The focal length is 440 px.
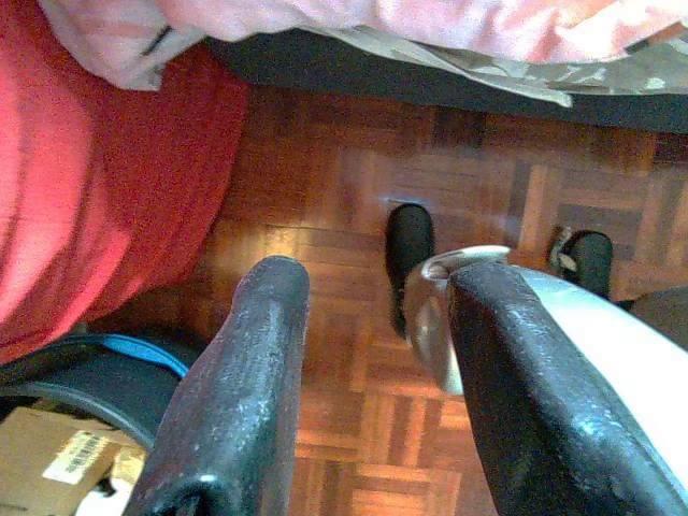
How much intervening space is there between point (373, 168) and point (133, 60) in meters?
0.39

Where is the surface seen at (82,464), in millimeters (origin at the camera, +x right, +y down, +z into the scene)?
(-335, 265, 550)

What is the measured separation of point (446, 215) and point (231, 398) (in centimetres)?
63.1

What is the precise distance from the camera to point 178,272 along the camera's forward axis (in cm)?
61.4

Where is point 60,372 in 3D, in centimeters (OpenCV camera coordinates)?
(-28.4, 11.5, 43.2)

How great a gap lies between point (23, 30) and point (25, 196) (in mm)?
104

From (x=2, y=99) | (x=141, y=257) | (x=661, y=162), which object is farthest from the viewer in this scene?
(x=661, y=162)

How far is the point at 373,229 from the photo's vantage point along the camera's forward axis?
0.67m

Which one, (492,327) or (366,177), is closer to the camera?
(492,327)

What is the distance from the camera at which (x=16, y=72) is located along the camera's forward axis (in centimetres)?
27.2

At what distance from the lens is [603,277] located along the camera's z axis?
64.9 cm

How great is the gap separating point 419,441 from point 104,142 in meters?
0.63

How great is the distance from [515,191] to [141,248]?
0.52 m

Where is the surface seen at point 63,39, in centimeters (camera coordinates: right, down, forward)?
(-19.6, -15.3, 30.1)

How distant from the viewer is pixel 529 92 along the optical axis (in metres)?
0.39

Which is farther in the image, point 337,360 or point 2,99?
point 337,360

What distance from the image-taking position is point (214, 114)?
535 mm

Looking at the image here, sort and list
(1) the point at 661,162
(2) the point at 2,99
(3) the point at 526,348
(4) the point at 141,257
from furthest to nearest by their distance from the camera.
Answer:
(1) the point at 661,162, (4) the point at 141,257, (2) the point at 2,99, (3) the point at 526,348

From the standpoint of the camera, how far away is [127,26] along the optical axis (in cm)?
29.0

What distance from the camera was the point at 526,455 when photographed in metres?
0.06

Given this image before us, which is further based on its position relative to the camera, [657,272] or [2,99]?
[657,272]

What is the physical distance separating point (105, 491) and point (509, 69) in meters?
0.68

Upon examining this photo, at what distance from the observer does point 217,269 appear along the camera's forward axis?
27.04 inches
